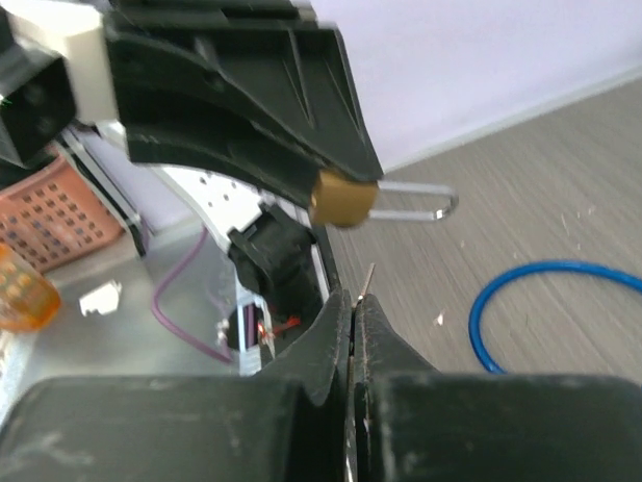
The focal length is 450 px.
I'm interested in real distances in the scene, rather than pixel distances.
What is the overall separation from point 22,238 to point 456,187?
728 mm

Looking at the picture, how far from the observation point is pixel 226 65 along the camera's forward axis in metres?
0.197

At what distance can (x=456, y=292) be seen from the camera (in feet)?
1.716

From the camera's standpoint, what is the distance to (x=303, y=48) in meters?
0.214

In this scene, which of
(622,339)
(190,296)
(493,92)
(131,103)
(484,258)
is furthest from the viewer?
(493,92)

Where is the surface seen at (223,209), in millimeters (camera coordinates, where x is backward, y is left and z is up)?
(-490, 102, 33)

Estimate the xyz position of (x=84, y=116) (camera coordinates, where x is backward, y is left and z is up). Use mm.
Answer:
(-235, 117, 62)

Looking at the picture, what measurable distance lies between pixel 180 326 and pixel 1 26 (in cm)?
50.0

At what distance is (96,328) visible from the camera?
702 mm

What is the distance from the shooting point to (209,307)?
64.8cm

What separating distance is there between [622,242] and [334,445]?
0.556m

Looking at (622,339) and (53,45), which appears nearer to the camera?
(53,45)

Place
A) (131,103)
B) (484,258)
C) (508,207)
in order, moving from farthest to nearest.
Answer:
(508,207)
(484,258)
(131,103)

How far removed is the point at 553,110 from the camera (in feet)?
2.350

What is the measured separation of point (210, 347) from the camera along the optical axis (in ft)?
1.942

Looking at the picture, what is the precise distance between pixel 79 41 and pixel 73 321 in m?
0.635

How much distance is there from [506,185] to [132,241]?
0.651 meters

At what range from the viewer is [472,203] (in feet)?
2.045

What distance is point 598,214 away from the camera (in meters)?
0.530

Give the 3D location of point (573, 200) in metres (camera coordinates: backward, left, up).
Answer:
(-0.561, -0.331, 0.053)

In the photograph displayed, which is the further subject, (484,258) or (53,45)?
(484,258)

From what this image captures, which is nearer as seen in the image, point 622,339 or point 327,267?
point 622,339

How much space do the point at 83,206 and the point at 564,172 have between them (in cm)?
77.5
